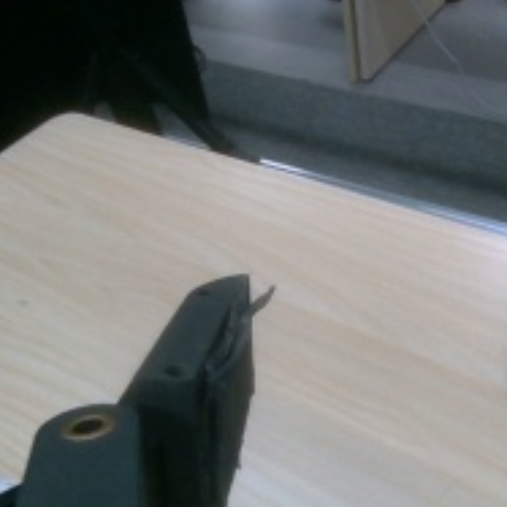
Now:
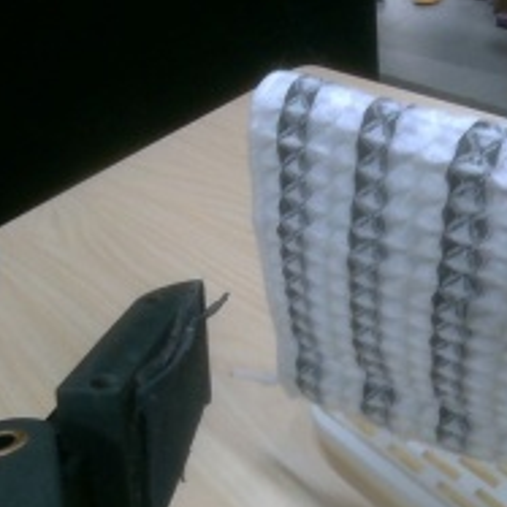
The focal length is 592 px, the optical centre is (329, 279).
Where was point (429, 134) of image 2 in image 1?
out of view
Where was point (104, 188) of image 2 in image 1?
out of view
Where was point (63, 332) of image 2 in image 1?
out of view
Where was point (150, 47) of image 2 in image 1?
out of view
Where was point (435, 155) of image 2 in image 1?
out of view
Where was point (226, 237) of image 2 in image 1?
out of view
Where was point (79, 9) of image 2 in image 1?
out of view
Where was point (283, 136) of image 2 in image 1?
out of view
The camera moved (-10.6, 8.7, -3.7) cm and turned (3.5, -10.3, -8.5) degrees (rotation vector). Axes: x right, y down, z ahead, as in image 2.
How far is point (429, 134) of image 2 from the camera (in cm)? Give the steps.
Same point in image 1: out of view, so can't triangulate
Depth ≈ 16.7 cm
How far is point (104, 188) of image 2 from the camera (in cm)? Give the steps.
Same point in image 1: out of view, so can't triangulate
Depth ≈ 55.4 cm
